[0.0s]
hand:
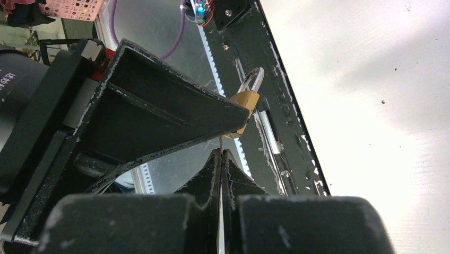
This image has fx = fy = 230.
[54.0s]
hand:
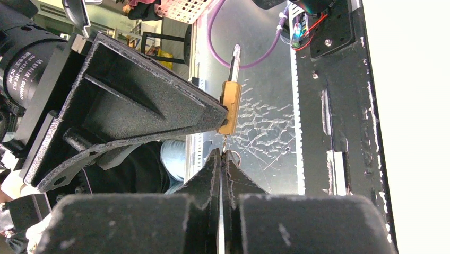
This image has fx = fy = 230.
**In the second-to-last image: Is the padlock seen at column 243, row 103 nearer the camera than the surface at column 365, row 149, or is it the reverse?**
Looking at the padlock seen at column 243, row 103 and the surface at column 365, row 149, the camera sits closer to the padlock seen at column 243, row 103.

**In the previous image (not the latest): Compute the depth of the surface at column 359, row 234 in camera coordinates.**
Looking through the camera, the surface at column 359, row 234 is about 3.1 cm away.

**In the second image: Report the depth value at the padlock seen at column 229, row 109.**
The picture puts the padlock seen at column 229, row 109 at a depth of 13.2 cm.

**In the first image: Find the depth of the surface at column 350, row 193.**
The distance from the camera to the surface at column 350, row 193 comes out to 28.6 cm.

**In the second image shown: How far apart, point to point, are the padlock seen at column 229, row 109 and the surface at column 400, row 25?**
From the padlock seen at column 229, row 109 to the surface at column 400, row 25 it is 29.3 cm.

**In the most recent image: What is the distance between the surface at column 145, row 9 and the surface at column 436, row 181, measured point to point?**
In the real scene, the surface at column 145, row 9 and the surface at column 436, row 181 are separated by 82.1 cm, point to point.

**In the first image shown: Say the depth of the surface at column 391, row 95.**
The camera sees the surface at column 391, row 95 at a depth of 24.6 cm.

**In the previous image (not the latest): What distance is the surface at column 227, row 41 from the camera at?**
Looking through the camera, the surface at column 227, row 41 is about 39.2 cm away.

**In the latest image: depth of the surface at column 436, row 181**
From where the picture was taken, the surface at column 436, row 181 is about 23.9 cm away.

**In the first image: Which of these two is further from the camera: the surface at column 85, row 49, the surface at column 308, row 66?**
Between the surface at column 308, row 66 and the surface at column 85, row 49, the one that lies farther from the camera is the surface at column 308, row 66.

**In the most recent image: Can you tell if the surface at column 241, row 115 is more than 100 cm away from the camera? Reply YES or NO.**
NO.

